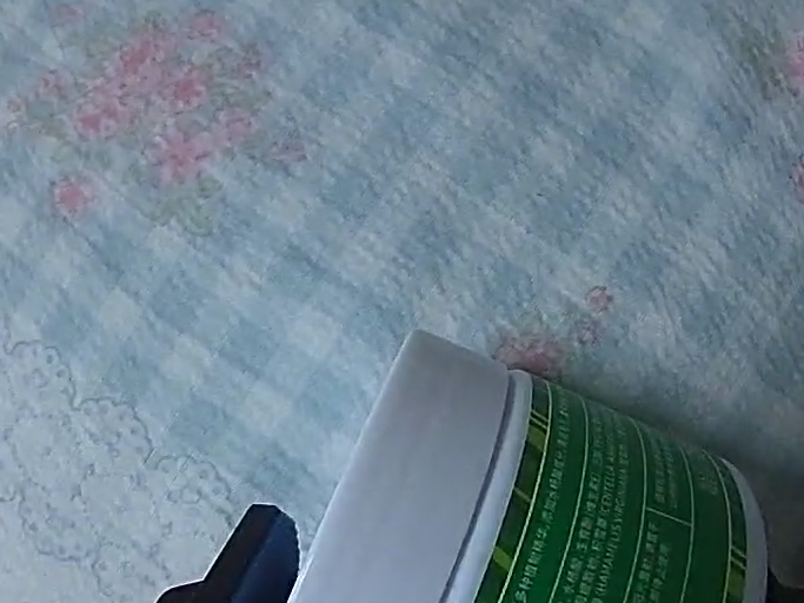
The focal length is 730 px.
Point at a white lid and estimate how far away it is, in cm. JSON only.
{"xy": [398, 521], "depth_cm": 7.2}
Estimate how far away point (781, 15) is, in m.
0.137
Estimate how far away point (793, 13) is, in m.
0.138
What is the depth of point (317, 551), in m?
0.071
